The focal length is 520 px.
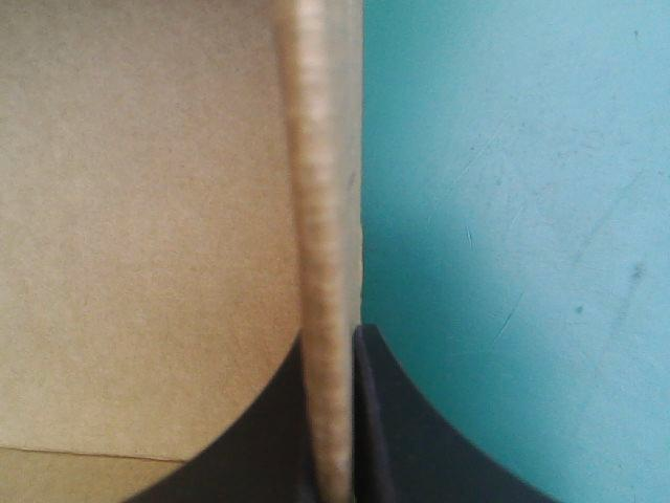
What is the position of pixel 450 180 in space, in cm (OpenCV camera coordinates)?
(7.6, -3.0, 33.5)

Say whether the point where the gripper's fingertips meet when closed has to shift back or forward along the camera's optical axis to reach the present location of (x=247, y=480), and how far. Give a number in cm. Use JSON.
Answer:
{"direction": "back", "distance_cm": 5.9}

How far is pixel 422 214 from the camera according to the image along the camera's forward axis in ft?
1.11

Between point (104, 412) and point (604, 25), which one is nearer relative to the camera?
point (104, 412)

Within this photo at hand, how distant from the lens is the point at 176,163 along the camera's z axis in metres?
0.16

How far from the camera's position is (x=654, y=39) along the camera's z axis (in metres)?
0.31

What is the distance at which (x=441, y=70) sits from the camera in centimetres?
34.8

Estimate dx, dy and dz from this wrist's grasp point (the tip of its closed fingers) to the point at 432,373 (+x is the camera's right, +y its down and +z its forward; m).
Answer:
(0.060, 0.058, 0.198)

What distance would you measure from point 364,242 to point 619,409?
0.569 ft

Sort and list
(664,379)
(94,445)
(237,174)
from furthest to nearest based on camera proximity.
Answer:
(664,379) → (94,445) → (237,174)

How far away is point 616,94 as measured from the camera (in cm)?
31.3

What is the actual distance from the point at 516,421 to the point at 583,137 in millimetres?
173

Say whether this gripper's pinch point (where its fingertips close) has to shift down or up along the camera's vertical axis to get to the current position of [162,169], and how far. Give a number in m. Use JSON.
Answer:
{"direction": "up", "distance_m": 0.050}

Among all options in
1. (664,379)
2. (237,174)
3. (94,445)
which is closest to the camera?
(237,174)

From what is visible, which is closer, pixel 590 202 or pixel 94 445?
pixel 94 445

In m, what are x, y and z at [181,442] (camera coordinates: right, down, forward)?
(-0.055, 0.079, 0.190)

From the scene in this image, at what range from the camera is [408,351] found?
12.87 inches

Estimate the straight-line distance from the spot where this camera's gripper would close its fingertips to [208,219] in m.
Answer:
0.07

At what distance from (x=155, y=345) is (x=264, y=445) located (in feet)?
0.40

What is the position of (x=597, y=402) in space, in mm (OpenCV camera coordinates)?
(147, 98, 291)

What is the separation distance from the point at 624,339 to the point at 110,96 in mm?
285

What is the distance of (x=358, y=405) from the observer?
0.09 m

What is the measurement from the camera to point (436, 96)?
34.7cm

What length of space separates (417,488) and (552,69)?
1.052ft

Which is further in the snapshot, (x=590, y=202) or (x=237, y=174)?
(x=590, y=202)

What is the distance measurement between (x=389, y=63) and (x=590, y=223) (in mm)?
167

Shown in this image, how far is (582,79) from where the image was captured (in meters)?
0.32
